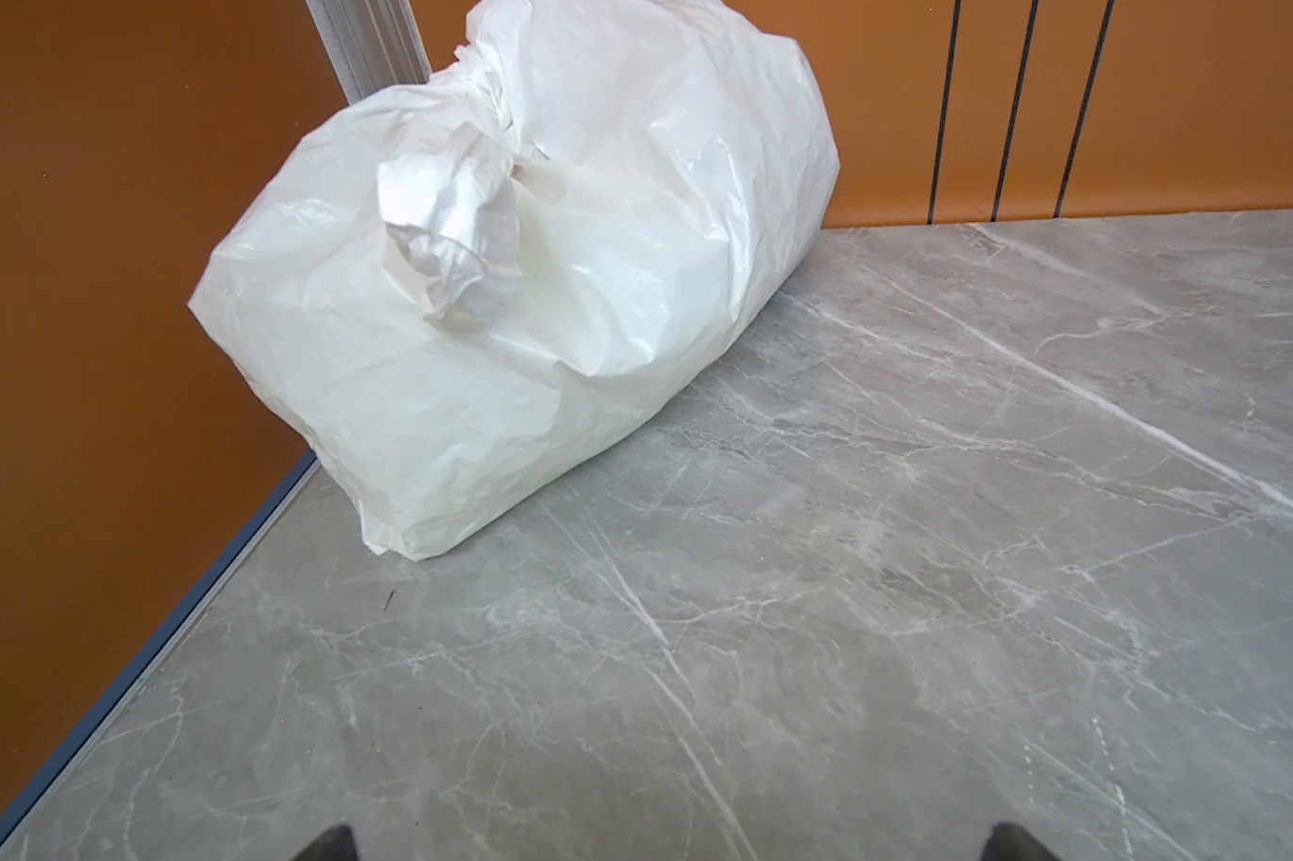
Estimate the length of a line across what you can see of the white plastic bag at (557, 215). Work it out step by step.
Actual span ≈ 22.9 cm
Opposite edges: (290, 422), (785, 39)
Span in pixels = √((785 − 290)² + (422 − 39)²) = 626 px
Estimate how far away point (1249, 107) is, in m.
0.340
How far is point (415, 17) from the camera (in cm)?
40.1
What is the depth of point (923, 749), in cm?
17.4
